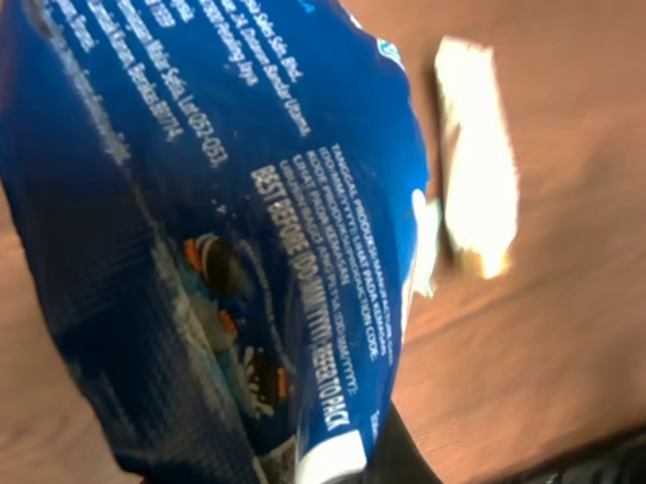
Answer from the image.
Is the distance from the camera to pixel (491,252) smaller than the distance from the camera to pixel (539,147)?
Yep

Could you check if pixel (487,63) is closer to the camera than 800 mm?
Yep

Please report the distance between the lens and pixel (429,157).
It's 434 mm away.

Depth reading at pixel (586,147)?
Its depth is about 483 mm.

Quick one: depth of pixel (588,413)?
516 mm.

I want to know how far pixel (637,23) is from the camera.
489 mm or so.

